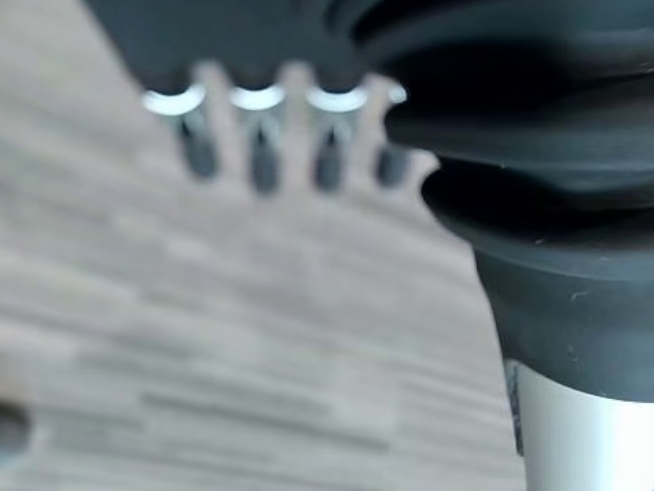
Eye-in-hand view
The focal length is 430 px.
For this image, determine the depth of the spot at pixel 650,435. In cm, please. The camera is 9.4 cm from the spot at pixel 650,435.
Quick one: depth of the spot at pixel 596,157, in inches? Roughly 2.2 in from the viewpoint.
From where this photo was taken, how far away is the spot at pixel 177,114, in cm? Its depth is about 12.8 cm.
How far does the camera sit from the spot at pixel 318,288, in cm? Its depth is about 68.2 cm.
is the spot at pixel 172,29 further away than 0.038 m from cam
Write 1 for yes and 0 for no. 1
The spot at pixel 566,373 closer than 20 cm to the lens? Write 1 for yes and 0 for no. 1
